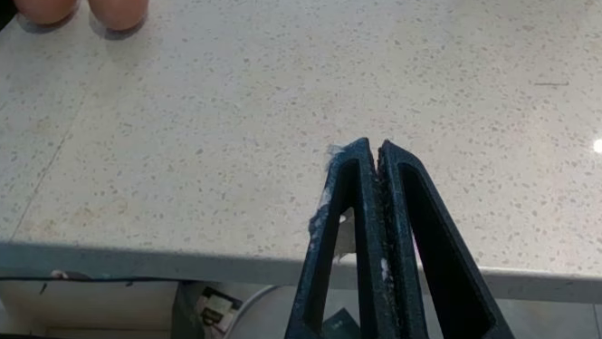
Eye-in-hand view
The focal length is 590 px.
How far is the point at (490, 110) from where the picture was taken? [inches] 16.3 inches
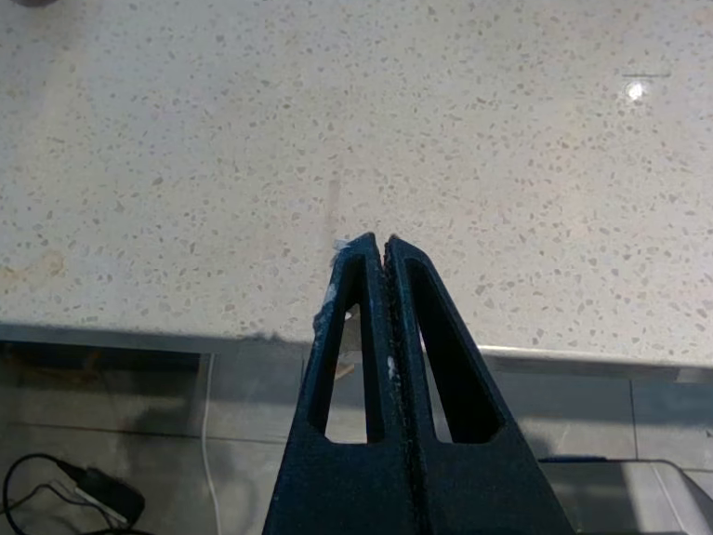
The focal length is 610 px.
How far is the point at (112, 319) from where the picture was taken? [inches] 10.7 inches
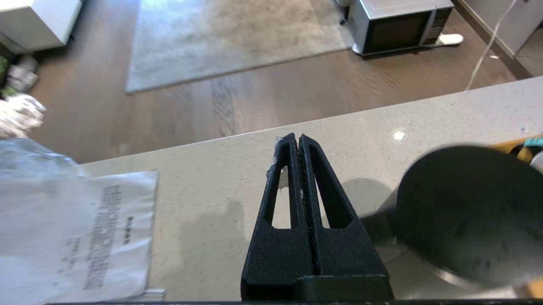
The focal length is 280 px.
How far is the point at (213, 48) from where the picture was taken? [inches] 79.1 inches
